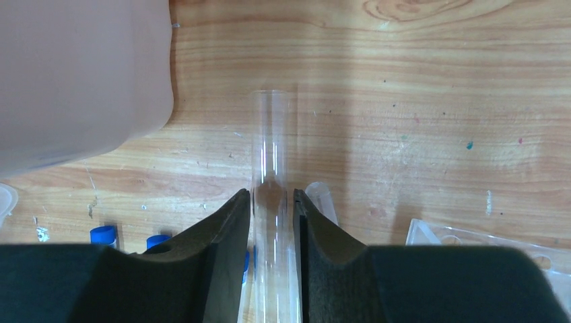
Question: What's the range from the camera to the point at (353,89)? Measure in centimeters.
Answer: Roughly 13.9 centimeters.

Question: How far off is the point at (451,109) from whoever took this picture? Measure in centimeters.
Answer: Roughly 13.2 centimeters.

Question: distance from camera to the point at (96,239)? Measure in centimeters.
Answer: Roughly 17.0 centimeters.

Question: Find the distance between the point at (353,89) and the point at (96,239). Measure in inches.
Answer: Roughly 6.6 inches.

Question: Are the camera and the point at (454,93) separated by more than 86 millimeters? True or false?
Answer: True.

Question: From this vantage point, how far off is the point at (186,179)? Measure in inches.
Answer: Roughly 6.4 inches.

